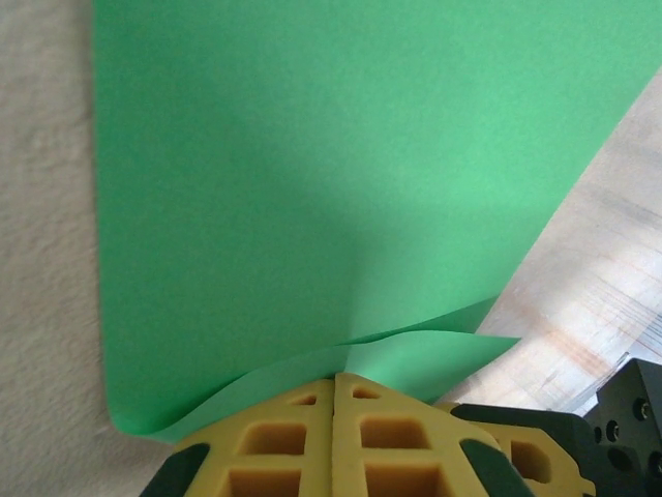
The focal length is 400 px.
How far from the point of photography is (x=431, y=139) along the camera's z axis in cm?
6.7

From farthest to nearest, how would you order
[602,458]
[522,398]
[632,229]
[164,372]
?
1. [522,398]
2. [632,229]
3. [602,458]
4. [164,372]

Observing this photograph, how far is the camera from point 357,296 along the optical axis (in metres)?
0.080

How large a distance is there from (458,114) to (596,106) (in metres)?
0.049

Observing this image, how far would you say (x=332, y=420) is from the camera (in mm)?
71

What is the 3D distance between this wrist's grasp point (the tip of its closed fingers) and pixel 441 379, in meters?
0.050

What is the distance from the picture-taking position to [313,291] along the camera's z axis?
0.072 m

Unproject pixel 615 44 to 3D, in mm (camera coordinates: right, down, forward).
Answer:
(59, -41, 82)

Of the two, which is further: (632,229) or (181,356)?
(632,229)

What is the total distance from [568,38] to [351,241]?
0.178 ft

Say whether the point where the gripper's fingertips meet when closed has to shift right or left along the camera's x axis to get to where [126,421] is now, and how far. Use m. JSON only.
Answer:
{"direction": "left", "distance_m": 0.031}

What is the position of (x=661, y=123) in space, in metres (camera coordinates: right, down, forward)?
(0.105, -0.038, 0.125)

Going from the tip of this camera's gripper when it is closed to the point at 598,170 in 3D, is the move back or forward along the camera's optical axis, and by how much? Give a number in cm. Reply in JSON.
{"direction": "forward", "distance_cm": 2.2}

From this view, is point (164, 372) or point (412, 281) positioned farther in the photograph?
point (412, 281)

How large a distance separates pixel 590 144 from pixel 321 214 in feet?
0.268

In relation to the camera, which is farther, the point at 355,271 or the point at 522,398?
the point at 522,398

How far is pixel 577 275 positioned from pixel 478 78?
5.41 inches

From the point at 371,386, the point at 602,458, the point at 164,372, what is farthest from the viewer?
the point at 602,458

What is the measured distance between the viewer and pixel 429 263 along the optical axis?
8.9 cm

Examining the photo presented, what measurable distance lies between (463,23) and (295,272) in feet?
0.147

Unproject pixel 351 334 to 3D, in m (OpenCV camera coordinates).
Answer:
(0.005, 0.019, 0.087)

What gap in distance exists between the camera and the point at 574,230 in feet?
0.440

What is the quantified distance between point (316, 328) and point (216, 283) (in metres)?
0.027

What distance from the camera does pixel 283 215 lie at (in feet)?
0.192

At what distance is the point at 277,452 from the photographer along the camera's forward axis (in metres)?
0.073

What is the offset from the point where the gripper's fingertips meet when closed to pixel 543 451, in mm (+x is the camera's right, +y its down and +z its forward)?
(60, 23, 18)

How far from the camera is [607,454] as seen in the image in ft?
0.369
